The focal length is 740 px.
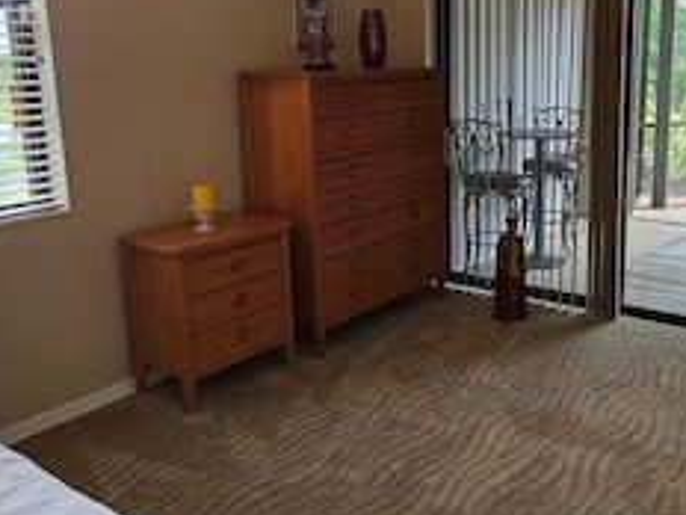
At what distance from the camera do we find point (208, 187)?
3.23 metres

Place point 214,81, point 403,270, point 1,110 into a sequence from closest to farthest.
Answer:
point 1,110 < point 214,81 < point 403,270

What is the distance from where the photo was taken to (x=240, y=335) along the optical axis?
10.4 ft

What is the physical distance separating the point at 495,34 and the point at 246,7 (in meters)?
1.34

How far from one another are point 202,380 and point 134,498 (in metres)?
0.82

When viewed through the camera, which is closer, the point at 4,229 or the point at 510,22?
the point at 4,229

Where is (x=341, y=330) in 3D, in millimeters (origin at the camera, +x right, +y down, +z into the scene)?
(27, 354, 3827)

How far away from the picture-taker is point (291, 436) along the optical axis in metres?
2.82

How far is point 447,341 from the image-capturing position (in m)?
3.61

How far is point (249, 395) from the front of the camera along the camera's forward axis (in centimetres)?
317

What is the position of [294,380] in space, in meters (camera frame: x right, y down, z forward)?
(-0.18, 0.51, 3.29)

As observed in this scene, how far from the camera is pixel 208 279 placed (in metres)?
3.03

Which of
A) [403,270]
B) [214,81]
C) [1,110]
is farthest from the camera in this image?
[403,270]

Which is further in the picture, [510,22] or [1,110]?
[510,22]

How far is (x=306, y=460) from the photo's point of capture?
104 inches

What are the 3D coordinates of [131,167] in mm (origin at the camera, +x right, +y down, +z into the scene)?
(-808, -373, 3134)

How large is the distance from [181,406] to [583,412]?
5.16ft

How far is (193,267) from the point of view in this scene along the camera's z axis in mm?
2982

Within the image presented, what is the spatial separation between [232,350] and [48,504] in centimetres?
174

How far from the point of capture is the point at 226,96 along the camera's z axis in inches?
134

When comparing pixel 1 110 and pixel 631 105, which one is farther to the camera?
pixel 631 105

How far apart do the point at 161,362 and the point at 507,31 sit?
2.37 m

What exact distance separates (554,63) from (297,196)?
1.53 meters
